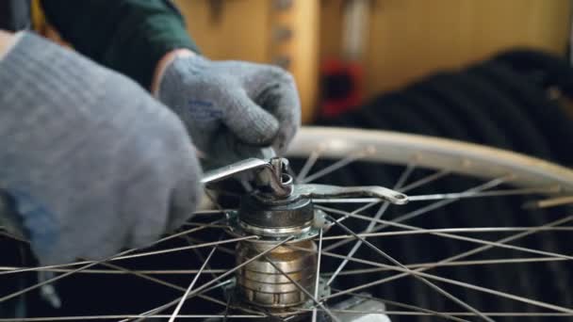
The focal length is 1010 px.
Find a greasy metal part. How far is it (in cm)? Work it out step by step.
Position in the image: (278, 223)
Endpoints: (265, 306), (287, 161)
Span in pixels = √((287 - 265)² + (306 - 161)²) = 147 px
Actual span ≈ 9.0 cm
Distance from the camera = focal length × actual span / span in pixels = 1010 × 9.0 / 147 = 61.8 cm
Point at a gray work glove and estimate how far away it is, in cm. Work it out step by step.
Position in the image: (231, 105)
Endpoints: (159, 83), (299, 126)
Span in pixels = √((299 - 159)² + (126 - 83)²) = 146 px
Actual span ≈ 11.0 cm
Distance from the camera = focal length × actual span / span in pixels = 1010 × 11.0 / 146 = 76.1 cm
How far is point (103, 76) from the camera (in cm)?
54.1
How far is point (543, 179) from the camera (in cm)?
83.5
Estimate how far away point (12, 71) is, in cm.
54.2
